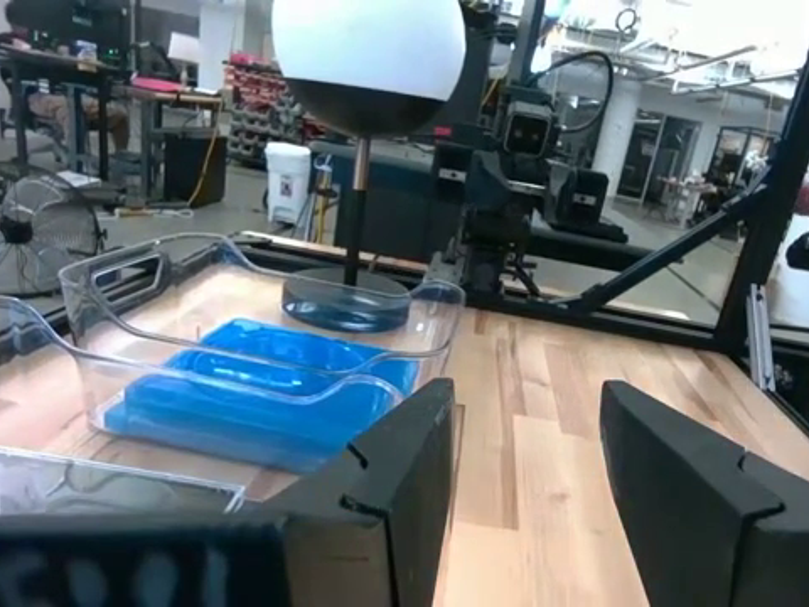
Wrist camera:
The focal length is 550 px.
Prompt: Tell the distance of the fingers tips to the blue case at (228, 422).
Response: 30.1 centimeters

